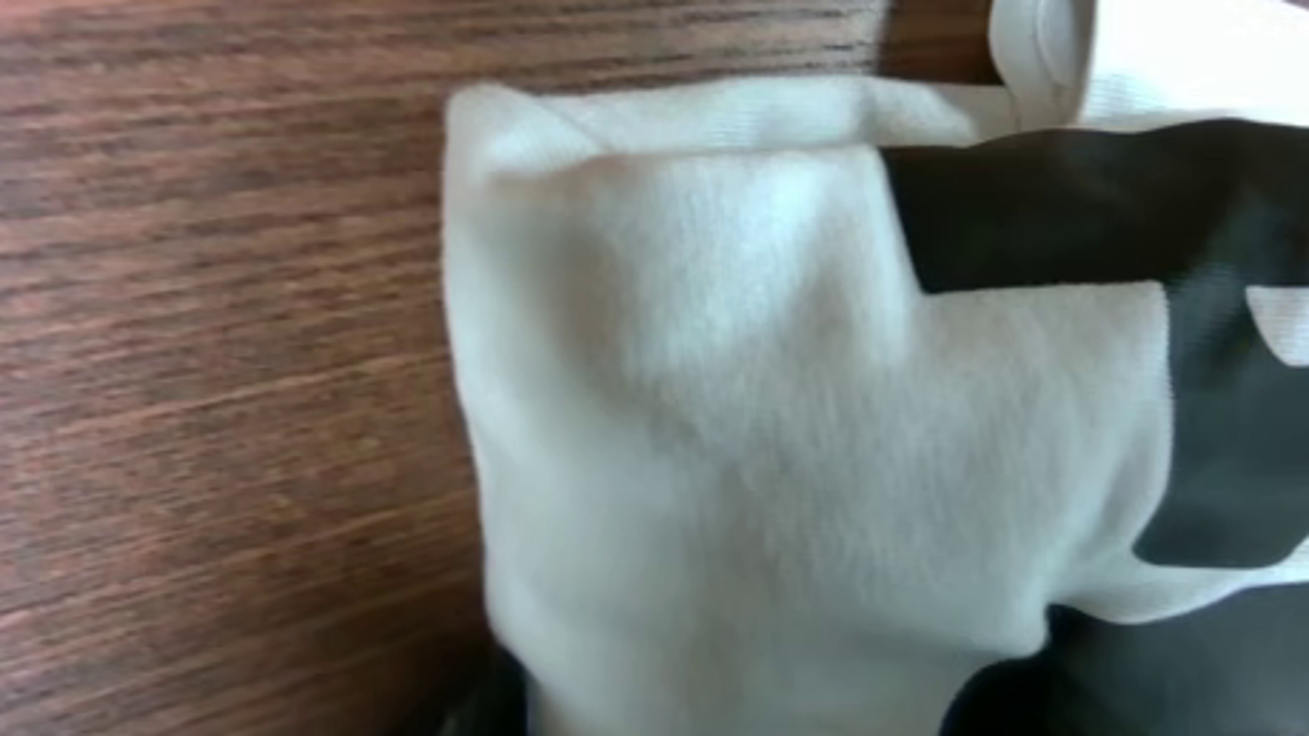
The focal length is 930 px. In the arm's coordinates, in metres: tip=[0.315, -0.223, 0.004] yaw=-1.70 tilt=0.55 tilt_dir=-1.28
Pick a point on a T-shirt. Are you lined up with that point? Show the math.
T-shirt: pixel (799, 395)
Going straight down, the gripper lands at: (762, 695)
Error right in the image ≈ -0.005 m, ignoring height (the point only appears right of the landing spot because of the viewpoint)
Error up in the image ≈ 0.037 m
Image right, in the arm's axes = (cos(yaw), sin(yaw)) = (cos(-1.70), sin(-1.70)) = (-0.129, -0.992)
Image up, in the arm's axes = (-sin(yaw), cos(yaw)) = (0.992, -0.129)
Move = error right * image right + error up * image up = -0.005 * (-0.129, -0.992) + 0.037 * (0.992, -0.129) = (0.037, 0.000) m
New position = tip + move = (0.315, -0.223) + (0.037, 0.000) = (0.352, -0.223) m
Distance to move = sqrt(0.037^2 + 0.000^2) = 0.037 m
Lined up (within 0.02 m)? 0.037 >= 0.02, so no
